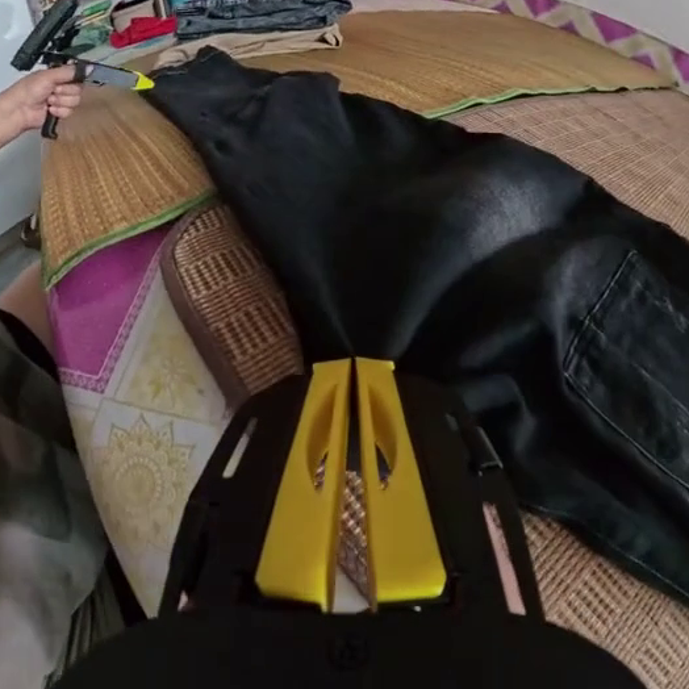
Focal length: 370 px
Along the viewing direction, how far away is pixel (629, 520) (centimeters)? 31.4 cm
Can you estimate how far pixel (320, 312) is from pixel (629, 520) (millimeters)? 453 mm
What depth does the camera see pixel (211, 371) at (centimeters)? 50.4 cm
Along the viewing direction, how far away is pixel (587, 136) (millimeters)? 936 mm
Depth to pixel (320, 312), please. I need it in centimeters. 48.2 cm
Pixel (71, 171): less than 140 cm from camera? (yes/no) yes
